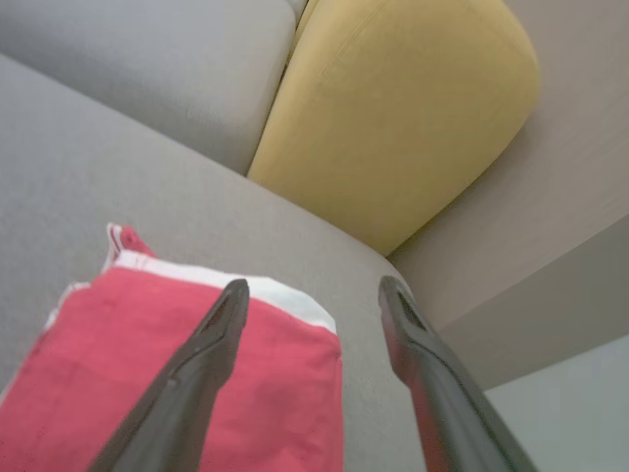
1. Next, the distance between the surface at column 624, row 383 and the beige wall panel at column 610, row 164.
33.4 centimeters
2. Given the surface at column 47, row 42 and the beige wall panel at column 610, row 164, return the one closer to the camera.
The beige wall panel at column 610, row 164
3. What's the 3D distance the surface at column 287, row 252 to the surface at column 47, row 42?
45.8 centimeters
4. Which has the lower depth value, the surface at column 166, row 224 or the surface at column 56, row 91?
The surface at column 166, row 224
